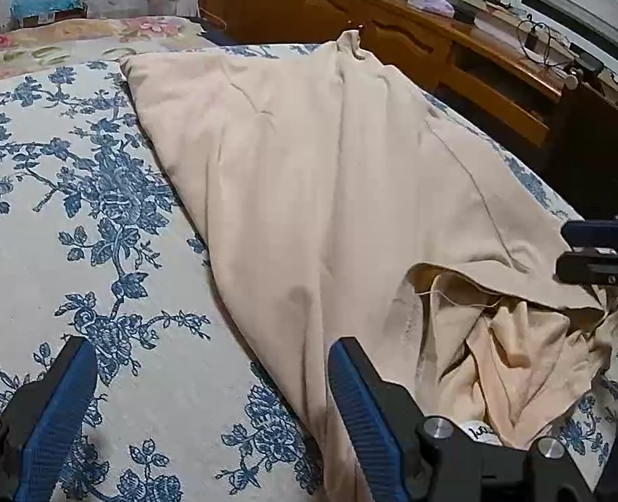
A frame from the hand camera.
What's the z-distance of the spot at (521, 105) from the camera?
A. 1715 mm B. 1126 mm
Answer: B
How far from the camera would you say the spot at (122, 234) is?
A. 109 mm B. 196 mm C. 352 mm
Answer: B
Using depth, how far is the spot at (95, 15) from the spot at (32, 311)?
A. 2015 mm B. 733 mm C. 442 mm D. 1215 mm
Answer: A
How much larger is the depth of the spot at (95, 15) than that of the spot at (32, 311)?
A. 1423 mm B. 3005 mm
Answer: A
